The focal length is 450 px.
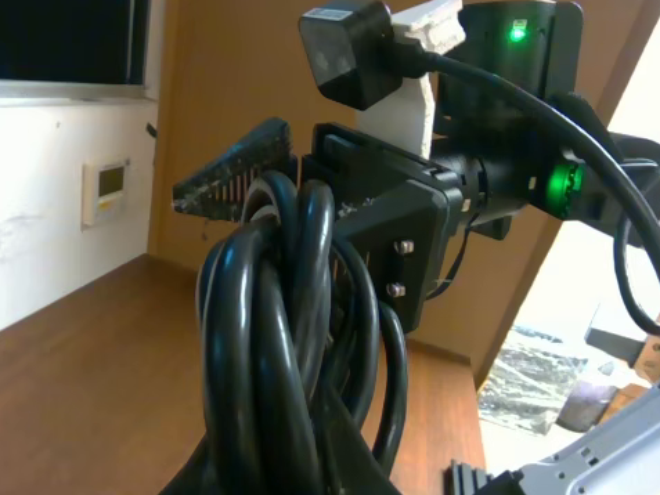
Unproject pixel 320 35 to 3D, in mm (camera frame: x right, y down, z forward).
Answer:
(-5, -98, 207)

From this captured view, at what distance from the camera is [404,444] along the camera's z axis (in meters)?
0.701

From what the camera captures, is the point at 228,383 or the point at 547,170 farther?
the point at 547,170

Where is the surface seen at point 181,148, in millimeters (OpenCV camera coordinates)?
(-341, -227, 1007)

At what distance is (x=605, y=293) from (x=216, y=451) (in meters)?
2.780

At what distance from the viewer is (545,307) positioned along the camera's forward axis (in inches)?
96.90

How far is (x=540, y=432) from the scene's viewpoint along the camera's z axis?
229.6 centimetres

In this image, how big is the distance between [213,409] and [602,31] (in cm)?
93.9

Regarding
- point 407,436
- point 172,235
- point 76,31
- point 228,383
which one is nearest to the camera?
point 228,383

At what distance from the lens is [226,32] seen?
909 mm

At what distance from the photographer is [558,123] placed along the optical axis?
7.77 inches

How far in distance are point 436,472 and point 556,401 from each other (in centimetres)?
187.2

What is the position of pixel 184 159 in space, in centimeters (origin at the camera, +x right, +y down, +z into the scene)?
(-33.6, -20.3, 101.3)

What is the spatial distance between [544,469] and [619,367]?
7.842 ft

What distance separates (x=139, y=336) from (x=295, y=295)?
795 millimetres

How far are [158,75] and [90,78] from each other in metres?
0.168

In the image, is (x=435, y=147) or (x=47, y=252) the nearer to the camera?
(x=435, y=147)

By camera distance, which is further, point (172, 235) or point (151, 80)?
point (172, 235)

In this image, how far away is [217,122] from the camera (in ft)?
3.178

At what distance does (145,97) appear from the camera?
974 millimetres

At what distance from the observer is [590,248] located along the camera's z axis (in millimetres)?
2352

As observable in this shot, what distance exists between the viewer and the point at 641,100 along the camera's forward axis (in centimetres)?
178.2

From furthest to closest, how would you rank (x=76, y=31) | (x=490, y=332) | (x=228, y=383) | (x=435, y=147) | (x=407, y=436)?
(x=490, y=332) > (x=76, y=31) > (x=407, y=436) > (x=435, y=147) > (x=228, y=383)
